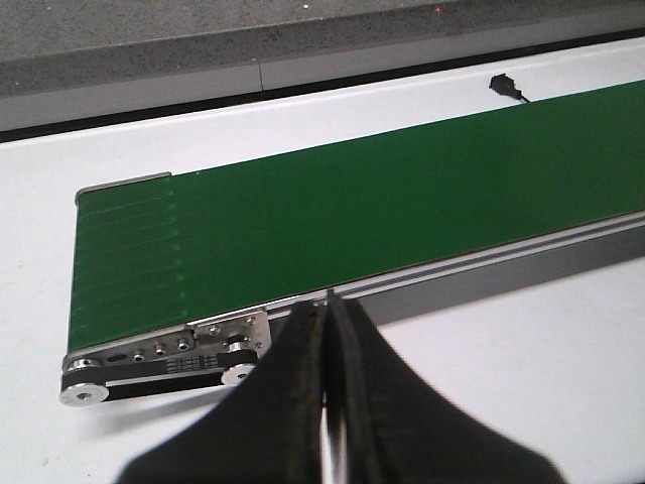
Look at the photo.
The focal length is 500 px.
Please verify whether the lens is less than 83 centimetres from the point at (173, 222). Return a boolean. true
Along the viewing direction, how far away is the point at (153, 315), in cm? about 33.9 centimetres
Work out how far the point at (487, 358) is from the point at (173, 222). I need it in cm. about 26.9 centimetres
